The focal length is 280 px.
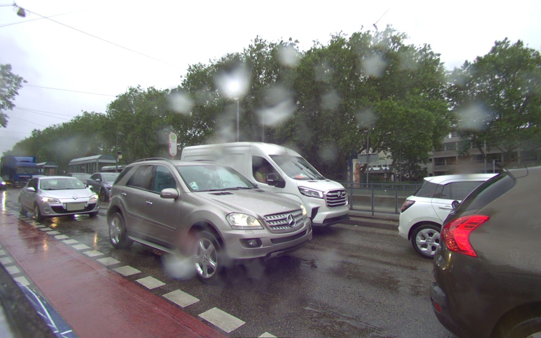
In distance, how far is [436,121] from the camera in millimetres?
32956

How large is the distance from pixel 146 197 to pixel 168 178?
0.93m

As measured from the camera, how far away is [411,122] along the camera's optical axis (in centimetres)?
3070

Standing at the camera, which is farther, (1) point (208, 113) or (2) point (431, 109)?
(1) point (208, 113)

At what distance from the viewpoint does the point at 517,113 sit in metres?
37.8

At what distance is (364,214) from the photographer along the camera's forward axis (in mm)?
8876

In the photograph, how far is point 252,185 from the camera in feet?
17.7

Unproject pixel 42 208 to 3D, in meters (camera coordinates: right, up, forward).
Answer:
(-7.00, -1.22, 8.78)

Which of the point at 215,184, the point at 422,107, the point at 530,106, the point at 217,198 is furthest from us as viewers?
the point at 530,106

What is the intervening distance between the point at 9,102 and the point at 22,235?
36287 millimetres

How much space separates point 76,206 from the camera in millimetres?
9260

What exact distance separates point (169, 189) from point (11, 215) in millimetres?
10735

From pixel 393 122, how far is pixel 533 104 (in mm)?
22835

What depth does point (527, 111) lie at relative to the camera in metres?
37.6

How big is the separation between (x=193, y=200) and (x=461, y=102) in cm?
5245

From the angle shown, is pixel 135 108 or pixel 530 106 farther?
pixel 135 108

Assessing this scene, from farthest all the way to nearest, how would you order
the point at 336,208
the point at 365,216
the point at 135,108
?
the point at 135,108, the point at 365,216, the point at 336,208

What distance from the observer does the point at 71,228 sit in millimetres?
8960

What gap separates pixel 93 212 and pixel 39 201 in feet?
4.96

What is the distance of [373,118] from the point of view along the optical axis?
31.3 meters

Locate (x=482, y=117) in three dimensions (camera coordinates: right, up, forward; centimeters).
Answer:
(3104, 711, 4032)

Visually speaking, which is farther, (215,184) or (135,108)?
(135,108)

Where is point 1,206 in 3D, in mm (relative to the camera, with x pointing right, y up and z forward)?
(-13229, -1879, 14036)
